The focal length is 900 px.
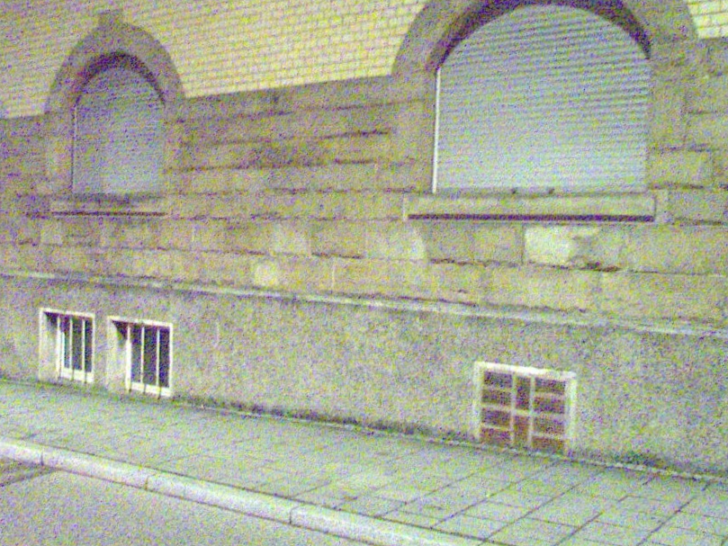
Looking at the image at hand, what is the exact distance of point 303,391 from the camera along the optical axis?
25.1ft

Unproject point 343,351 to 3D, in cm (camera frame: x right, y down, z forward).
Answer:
(-19, 63, 745)

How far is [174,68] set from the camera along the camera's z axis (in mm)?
8601

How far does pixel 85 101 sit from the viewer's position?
9.70 m

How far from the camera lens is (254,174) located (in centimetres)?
805

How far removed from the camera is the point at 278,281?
25.9ft

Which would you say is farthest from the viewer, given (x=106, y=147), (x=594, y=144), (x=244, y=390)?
(x=106, y=147)

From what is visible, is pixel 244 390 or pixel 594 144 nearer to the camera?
pixel 594 144

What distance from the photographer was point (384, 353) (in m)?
7.21

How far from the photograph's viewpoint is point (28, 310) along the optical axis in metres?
9.91

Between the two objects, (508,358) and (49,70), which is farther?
(49,70)

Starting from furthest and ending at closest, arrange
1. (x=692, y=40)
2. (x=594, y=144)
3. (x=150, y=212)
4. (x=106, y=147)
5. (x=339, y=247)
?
(x=106, y=147)
(x=150, y=212)
(x=339, y=247)
(x=594, y=144)
(x=692, y=40)

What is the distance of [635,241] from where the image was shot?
6235mm

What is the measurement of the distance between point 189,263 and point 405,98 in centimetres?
271

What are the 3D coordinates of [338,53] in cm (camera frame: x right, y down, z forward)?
(-22, -179, 751)

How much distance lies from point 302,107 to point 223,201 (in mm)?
1210

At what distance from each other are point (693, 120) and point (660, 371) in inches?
61.9

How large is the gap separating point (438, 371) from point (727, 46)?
2901 mm

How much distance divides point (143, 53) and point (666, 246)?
5.38 metres

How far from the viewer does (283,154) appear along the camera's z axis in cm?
781

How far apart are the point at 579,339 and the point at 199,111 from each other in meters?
4.13

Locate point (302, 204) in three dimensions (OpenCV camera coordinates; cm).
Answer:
(-53, -57, 768)

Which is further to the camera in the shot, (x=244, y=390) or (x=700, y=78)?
(x=244, y=390)
